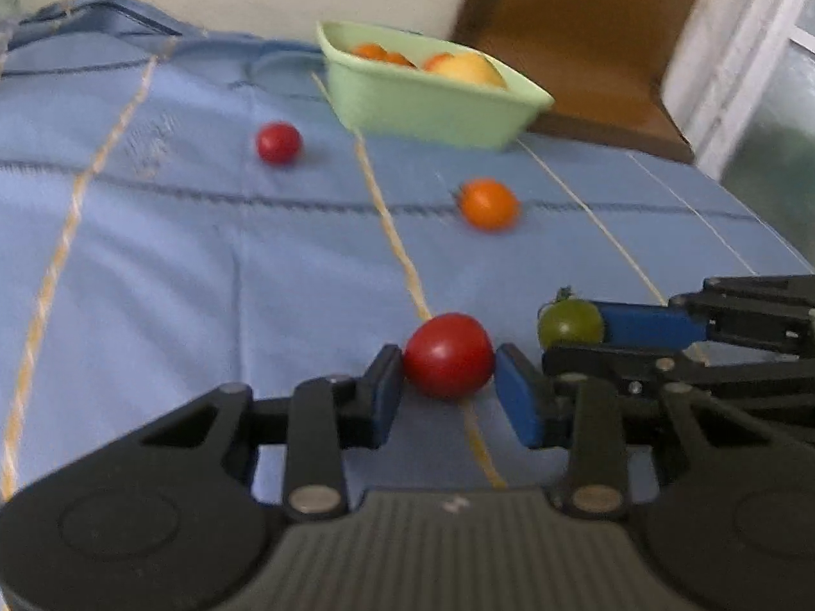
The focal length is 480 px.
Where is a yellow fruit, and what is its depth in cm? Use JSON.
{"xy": [463, 63], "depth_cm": 33.9}
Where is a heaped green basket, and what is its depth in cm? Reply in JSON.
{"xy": [378, 98], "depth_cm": 29.4}
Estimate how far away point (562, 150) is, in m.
0.416
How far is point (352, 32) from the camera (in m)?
0.401
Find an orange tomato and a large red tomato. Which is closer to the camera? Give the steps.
Orange tomato: at (488, 205), depth ≈ 25.1 cm
Large red tomato: at (449, 358), depth ≈ 14.9 cm
Compare the depths: 14.9 < 25.1
Answer: large red tomato
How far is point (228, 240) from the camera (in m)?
0.186
